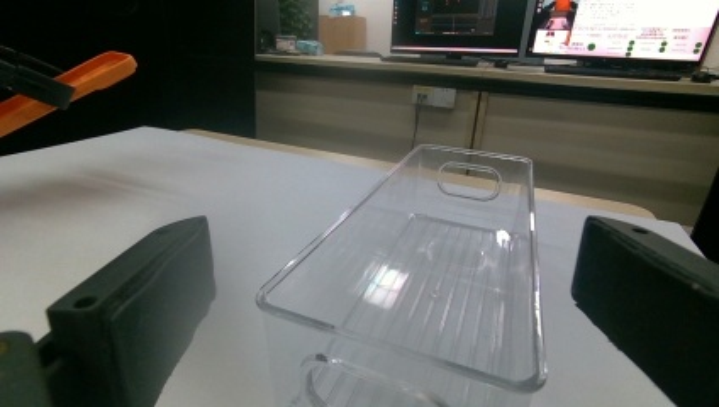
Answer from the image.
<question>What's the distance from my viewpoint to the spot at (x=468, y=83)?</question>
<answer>108.0 cm.</answer>
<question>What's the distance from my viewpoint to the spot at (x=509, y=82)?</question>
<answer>103.8 cm.</answer>
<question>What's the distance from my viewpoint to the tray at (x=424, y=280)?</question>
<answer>27.3 cm.</answer>
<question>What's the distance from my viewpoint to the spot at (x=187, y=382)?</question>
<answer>18.8 cm.</answer>
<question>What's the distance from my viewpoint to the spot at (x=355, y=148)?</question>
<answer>168.8 cm.</answer>
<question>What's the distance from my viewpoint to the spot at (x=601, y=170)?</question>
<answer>135.7 cm.</answer>
